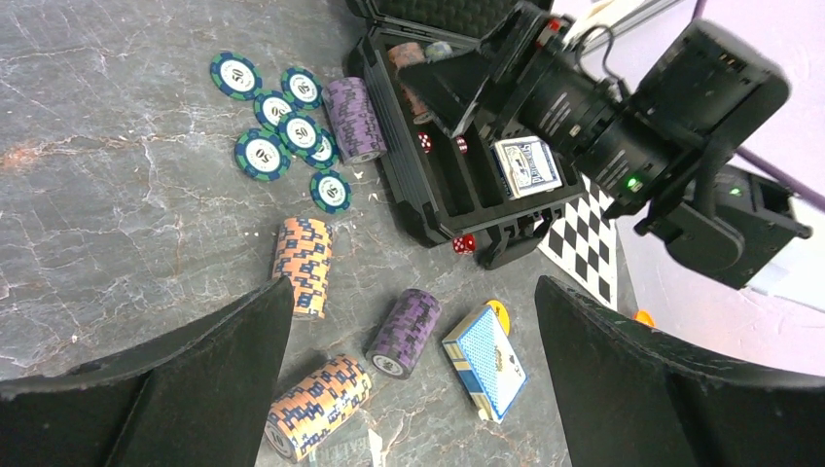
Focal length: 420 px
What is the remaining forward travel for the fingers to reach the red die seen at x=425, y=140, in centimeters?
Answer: ~23.8 centimeters
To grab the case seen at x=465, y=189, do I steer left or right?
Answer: Right
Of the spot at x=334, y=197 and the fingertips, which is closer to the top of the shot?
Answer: The spot at x=334, y=197
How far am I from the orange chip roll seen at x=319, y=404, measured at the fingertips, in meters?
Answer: ~0.163 meters
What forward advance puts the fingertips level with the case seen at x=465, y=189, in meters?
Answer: ~0.213 meters
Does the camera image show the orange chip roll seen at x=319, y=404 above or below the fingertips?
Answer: Below
